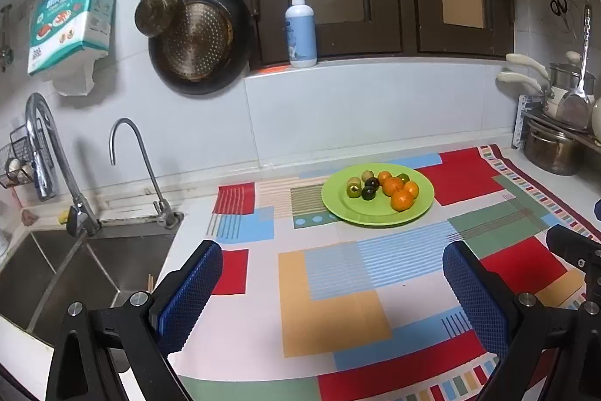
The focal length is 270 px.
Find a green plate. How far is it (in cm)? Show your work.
Pixel: (375, 212)
Endpoints: (321, 194), (434, 194)
Size in pixels = 434 − 321 = 113 px
Actual size ≈ 21.6 cm
Depth = focal length × actual size ÷ size in pixels = 270 × 21.6 ÷ 113 = 51.6 cm
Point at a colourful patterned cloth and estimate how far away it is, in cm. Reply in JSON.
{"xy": [332, 325], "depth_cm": 28.2}
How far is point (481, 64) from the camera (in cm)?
57.1
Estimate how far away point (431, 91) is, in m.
0.582
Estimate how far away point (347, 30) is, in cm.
55.6
